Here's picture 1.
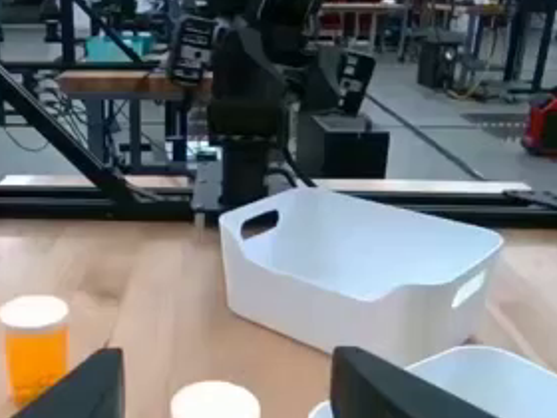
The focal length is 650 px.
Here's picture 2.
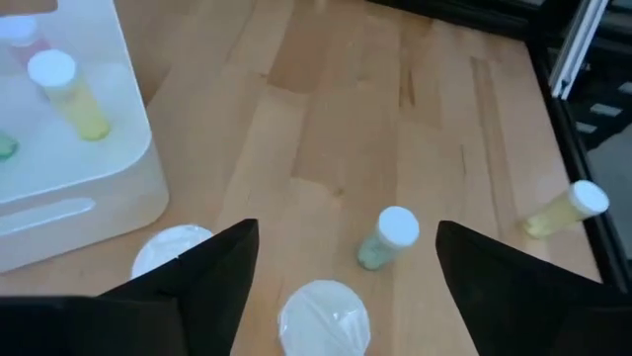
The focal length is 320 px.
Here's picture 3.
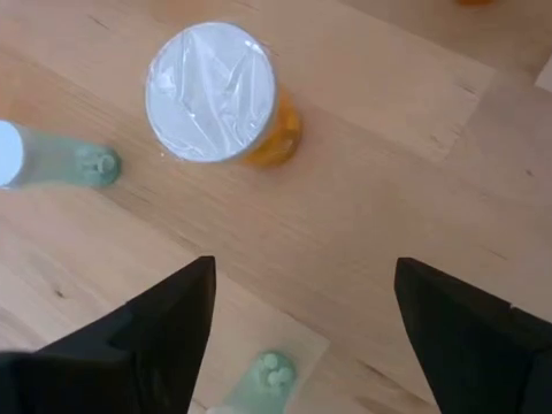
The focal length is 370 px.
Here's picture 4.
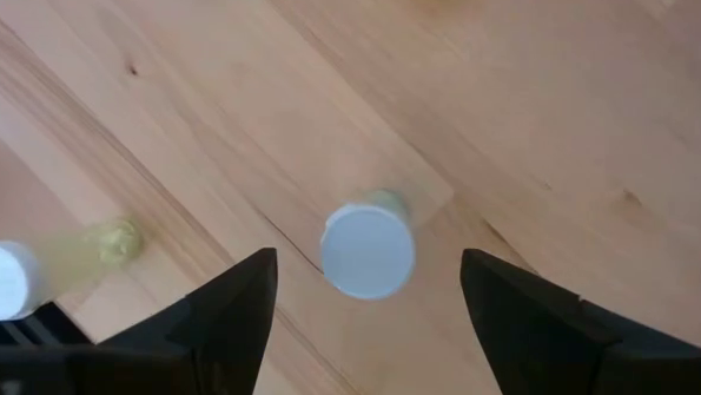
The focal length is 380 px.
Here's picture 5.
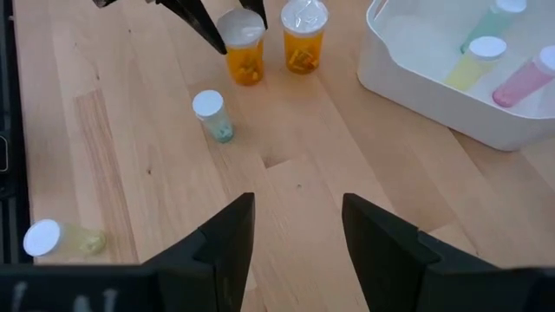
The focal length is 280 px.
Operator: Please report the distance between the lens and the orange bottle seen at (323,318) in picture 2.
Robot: 0.158 m
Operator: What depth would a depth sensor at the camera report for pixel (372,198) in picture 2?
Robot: 0.279 m
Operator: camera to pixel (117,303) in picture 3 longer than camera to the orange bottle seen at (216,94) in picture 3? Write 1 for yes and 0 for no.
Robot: 1
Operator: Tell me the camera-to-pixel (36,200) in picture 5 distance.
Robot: 0.285 m
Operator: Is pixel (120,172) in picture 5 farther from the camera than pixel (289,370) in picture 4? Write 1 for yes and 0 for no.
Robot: 1
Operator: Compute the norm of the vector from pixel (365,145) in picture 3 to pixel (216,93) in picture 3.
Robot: 0.082 m
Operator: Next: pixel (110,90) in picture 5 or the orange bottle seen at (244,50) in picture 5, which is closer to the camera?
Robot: the orange bottle seen at (244,50) in picture 5
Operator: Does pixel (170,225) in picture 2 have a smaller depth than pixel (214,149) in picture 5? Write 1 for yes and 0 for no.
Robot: 1
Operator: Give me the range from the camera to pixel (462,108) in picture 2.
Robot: 0.360 m
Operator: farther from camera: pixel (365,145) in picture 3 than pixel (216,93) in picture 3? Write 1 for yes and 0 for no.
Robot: 1
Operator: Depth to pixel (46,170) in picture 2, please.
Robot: 0.239 m
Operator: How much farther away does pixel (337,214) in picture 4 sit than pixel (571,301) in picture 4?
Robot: 0.034 m
